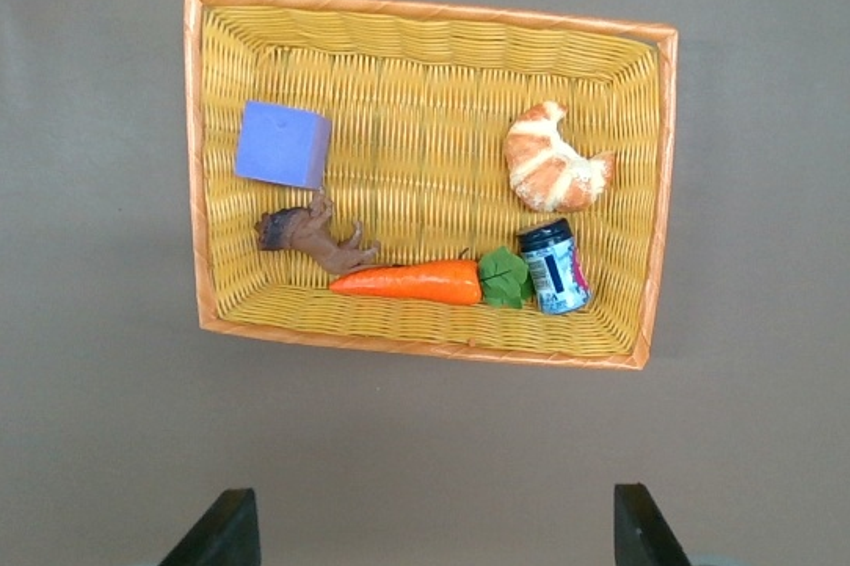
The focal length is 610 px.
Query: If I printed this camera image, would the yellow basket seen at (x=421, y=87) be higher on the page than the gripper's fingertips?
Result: yes
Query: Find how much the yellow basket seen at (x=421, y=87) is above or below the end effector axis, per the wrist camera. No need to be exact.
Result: up 7 inches
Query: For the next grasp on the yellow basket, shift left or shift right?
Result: left
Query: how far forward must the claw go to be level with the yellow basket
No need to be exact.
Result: roughly 16 inches
